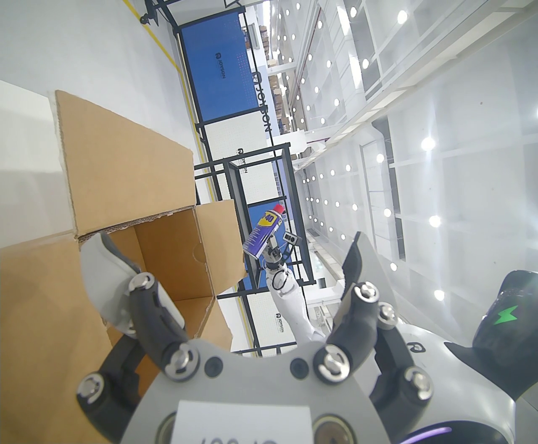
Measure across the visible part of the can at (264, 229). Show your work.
True span ≈ 19.6 cm
Edge pixels: (248, 254), (281, 205)
Span in pixels = √((281 - 248)² + (254 - 205)²) = 59 px
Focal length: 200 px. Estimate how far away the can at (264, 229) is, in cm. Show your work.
Distance = focal length × true span / span in pixels = 200 × 19.6 / 59 = 66.4 cm
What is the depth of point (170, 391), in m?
0.055
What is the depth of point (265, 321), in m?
3.330
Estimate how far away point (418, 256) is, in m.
4.151
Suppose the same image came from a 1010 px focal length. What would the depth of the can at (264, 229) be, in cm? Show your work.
Distance = focal length × true span / span in pixels = 1010 × 19.6 / 59 = 335.5 cm
